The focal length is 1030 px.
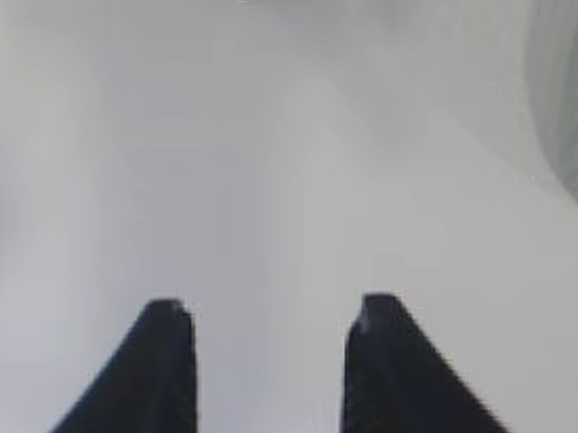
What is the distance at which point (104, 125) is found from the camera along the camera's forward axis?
1.567 feet

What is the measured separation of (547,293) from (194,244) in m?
0.158

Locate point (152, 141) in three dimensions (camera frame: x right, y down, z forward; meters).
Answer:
(-0.063, -0.035, 0.476)

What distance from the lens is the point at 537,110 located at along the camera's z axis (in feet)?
1.580

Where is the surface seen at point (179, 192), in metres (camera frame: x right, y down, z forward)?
(-0.050, -0.011, 0.472)

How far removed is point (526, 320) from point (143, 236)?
0.174m

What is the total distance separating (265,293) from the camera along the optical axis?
464mm

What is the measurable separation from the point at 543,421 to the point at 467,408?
1.244ft

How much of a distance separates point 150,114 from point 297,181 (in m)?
0.076

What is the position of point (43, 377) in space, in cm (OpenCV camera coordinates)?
(-10.6, 6.9, 45.6)

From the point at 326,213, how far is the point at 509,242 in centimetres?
8.3

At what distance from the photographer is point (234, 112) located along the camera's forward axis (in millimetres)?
480

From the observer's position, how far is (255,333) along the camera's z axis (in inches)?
18.14

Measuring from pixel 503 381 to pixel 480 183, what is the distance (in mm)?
87

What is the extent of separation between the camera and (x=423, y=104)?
48.1cm

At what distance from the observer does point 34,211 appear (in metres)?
0.469

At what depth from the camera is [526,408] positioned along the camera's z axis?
456 mm

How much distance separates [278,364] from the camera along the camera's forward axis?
1.502ft
